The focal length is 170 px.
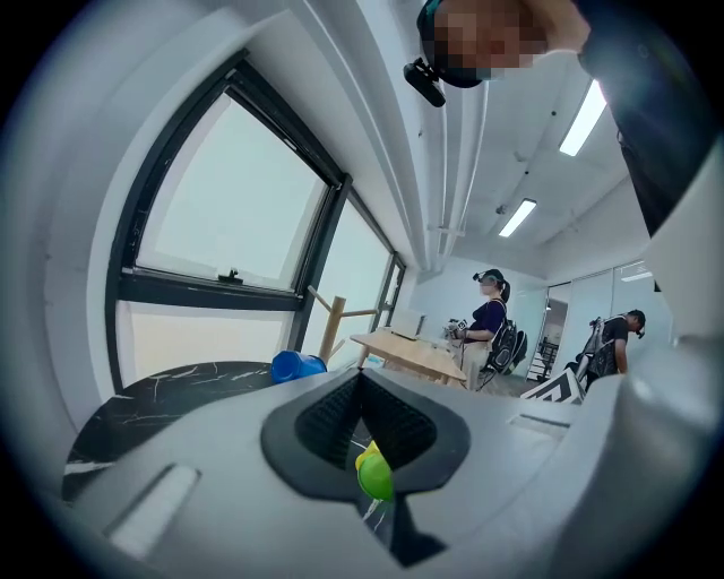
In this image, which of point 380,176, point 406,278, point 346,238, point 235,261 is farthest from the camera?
point 406,278

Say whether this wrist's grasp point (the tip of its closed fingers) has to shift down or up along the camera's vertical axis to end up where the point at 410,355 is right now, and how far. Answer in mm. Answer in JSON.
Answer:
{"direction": "down", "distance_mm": 434}

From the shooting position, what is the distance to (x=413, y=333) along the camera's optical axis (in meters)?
1.557

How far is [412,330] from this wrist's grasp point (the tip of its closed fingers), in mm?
1583

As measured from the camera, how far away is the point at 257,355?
2.812ft

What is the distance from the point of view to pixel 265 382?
0.446m

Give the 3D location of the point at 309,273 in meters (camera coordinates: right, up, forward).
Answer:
(-0.317, 0.073, 1.003)

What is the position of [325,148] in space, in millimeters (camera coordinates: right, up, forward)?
(-213, 798, 829)

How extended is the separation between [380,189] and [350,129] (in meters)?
0.509

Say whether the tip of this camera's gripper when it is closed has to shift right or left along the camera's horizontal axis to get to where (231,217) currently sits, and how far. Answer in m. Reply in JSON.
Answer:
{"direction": "left", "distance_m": 0.556}

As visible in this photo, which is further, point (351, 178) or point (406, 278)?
point (406, 278)

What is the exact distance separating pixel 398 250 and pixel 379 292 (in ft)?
2.310

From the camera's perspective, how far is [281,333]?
99.1cm

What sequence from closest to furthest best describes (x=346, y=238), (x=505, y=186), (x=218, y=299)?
(x=218, y=299)
(x=346, y=238)
(x=505, y=186)

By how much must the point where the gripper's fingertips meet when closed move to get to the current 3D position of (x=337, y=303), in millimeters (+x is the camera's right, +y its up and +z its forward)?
(-50, 21, 182)

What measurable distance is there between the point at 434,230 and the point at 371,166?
1.273m

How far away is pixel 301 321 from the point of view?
1.000 meters

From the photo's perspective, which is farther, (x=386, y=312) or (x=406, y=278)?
(x=406, y=278)

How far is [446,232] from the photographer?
1.809 metres

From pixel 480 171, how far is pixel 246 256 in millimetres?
3255

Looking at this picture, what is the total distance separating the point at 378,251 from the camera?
7.006 ft

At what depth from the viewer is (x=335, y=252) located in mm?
1290

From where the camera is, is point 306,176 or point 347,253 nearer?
point 306,176

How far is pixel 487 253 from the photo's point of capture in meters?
3.682

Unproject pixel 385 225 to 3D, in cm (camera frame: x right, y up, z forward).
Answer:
(25.0, 63.7, 175.7)

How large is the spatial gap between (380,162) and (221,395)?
1.232 m

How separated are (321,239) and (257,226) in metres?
0.390
